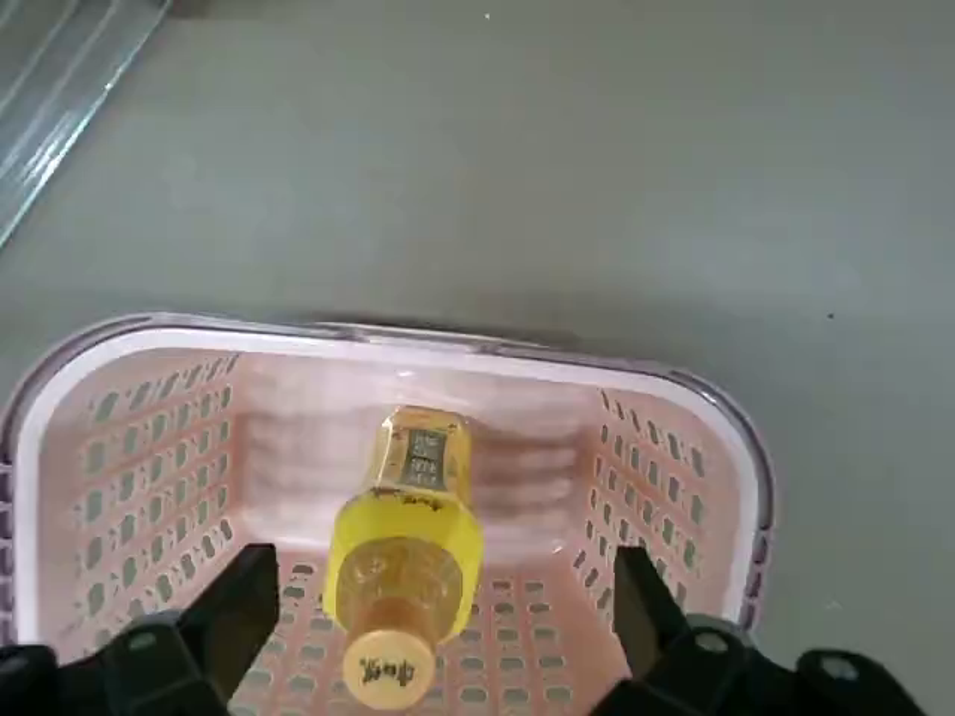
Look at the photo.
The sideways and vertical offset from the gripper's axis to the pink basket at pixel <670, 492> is 10.1cm right and 2.9cm down.
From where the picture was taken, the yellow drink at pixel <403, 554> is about 21.3cm away.
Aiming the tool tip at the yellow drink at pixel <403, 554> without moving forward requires 2.1cm left and 2.6cm down.
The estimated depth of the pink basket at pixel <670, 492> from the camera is 28.7cm.
